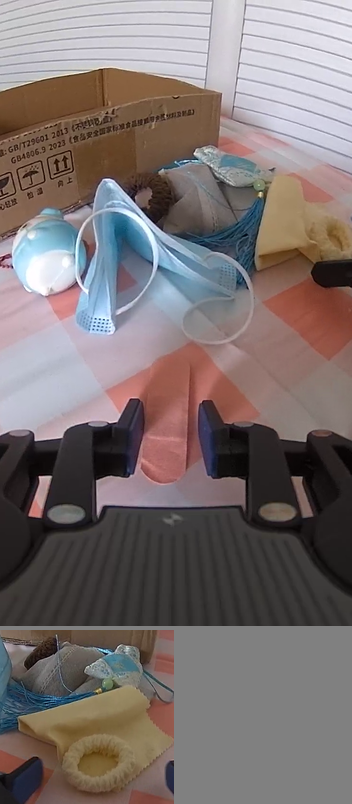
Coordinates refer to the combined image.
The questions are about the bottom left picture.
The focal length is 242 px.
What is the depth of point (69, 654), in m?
0.226
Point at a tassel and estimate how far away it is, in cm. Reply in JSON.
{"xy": [118, 669], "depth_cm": 21.5}
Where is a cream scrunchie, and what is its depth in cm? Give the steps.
Position in the image: (97, 764)
Edges: (62, 763), (135, 763)
Size in the image = 135 - 62 = 73 px
True size ≈ 4.8 cm
Depth = focal length · true size / size in the image = 242 · 4.8 / 73 = 15.9 cm
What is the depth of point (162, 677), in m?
0.275
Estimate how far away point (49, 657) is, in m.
0.220
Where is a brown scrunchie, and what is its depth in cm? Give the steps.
Position in the image: (41, 651)
Edges: (24, 662), (57, 642)
Size in the image = √((57 - 24)² + (662 - 642)²) = 39 px
True size ≈ 4.1 cm
Depth = focal length · true size / size in the image = 242 · 4.1 / 39 = 25.4 cm
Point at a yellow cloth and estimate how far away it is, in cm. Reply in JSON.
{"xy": [99, 717], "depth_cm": 17.5}
